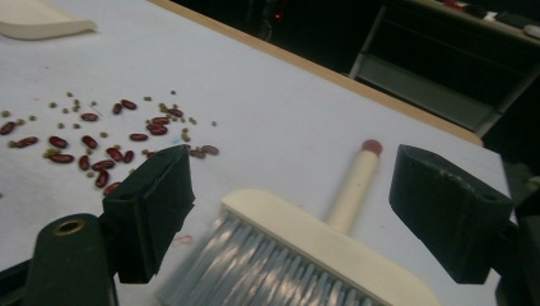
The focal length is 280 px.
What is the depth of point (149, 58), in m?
0.37
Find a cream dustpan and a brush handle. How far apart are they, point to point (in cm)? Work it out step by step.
Cream dustpan: pixel (55, 26), depth ≈ 34.2 cm
Brush handle: pixel (348, 204), depth ≈ 24.4 cm
Offset across the image ≈ 39.2 cm
Depth offset = 34.2 - 24.4 = 9.8 cm
Total distance = √(offset across the image² + depth offset²) = √(39.2² + 9.8²) = 40.4 cm
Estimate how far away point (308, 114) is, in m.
0.35
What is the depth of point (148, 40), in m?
0.41
